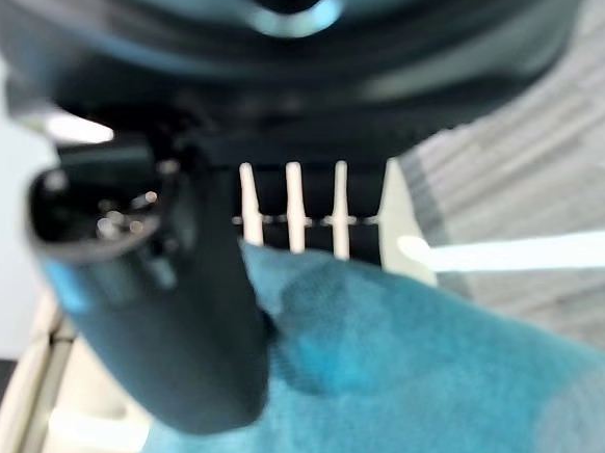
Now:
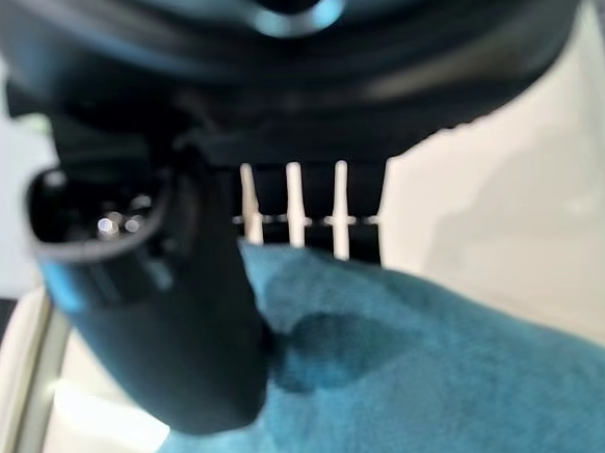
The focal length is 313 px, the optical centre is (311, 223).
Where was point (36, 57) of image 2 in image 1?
on the gripper
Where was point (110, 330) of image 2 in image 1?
on the gripper
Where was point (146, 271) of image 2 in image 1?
on the gripper
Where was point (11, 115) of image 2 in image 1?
on the gripper
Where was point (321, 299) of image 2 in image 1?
moved
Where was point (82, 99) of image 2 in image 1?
on the gripper
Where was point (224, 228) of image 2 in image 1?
on the gripper
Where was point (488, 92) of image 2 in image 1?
on the gripper
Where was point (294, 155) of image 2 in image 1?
on the gripper
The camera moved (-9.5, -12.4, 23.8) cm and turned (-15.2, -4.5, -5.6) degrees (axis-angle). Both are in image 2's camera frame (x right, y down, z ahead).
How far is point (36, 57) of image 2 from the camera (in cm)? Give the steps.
Same point in image 1: it moves with the camera, so can't triangulate
Estimated depth ~ 5.0 cm
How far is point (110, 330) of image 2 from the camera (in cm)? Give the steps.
Same point in image 1: it moves with the camera, so can't triangulate
Estimated depth ~ 6.7 cm
